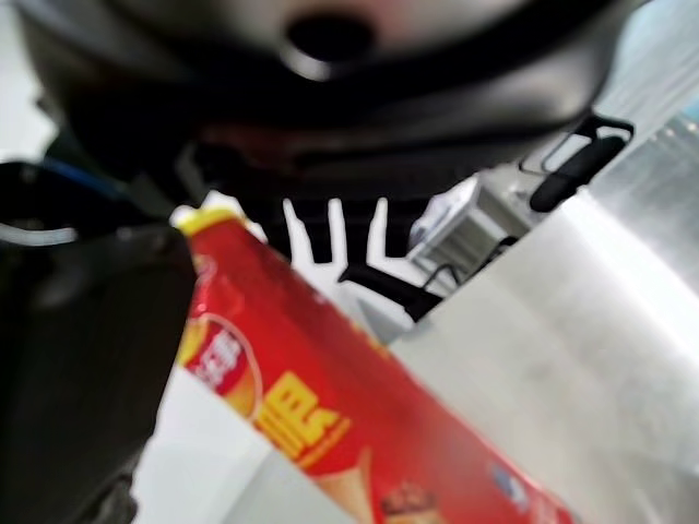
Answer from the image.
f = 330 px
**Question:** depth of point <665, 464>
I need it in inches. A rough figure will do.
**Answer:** 5

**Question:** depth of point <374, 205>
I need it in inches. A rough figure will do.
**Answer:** 5

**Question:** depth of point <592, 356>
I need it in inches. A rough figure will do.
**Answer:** 8

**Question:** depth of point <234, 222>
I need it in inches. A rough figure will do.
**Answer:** 6

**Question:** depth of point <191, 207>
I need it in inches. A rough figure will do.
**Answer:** 3

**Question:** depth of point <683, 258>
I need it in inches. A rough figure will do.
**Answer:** 7

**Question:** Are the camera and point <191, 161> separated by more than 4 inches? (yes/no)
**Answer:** no

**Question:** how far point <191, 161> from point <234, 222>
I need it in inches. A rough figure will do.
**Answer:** 3

